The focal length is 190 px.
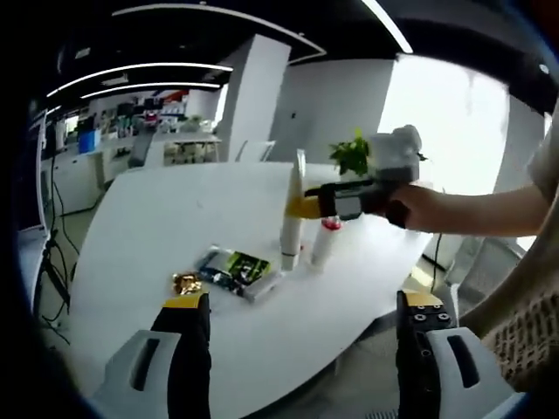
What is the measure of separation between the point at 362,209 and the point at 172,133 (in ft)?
10.44

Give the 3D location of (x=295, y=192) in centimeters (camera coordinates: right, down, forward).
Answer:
(-0.2, -2.9, 24.4)

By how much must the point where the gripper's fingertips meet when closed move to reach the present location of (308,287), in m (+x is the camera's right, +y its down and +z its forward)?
(0.027, 0.107, 0.253)

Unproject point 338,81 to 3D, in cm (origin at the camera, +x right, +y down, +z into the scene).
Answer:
(65.0, -211.4, 233.5)

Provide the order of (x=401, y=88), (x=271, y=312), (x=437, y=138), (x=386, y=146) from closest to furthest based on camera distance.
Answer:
(x=386, y=146), (x=271, y=312), (x=437, y=138), (x=401, y=88)

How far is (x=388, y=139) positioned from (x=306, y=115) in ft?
10.21

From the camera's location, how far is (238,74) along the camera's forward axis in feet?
6.82

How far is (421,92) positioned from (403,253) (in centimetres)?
231.6

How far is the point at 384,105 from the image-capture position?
1979 millimetres

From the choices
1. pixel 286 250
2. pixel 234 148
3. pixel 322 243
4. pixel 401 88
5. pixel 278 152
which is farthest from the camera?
pixel 278 152

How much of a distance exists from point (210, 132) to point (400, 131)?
4.62 m

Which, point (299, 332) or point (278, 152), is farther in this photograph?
point (278, 152)

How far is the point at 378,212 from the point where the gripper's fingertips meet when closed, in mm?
167

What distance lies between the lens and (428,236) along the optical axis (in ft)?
2.47

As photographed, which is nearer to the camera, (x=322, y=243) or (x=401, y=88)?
(x=322, y=243)

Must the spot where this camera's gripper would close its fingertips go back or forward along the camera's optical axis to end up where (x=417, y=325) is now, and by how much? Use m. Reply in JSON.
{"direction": "back", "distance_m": 0.061}

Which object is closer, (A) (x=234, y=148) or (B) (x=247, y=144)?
(B) (x=247, y=144)

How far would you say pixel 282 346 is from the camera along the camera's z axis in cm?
24.4

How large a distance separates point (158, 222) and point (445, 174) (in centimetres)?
253.0

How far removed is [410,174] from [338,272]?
0.31 m

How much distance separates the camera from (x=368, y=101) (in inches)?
83.57

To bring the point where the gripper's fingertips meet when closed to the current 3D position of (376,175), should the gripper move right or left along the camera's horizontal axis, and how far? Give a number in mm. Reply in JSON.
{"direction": "right", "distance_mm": 103}

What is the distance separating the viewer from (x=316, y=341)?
0.26 metres

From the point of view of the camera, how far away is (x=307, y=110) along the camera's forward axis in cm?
282.5

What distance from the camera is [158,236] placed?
38.8 cm

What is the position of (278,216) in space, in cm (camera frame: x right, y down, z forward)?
(-6.6, 0.5, 63.5)

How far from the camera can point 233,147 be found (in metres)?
2.60
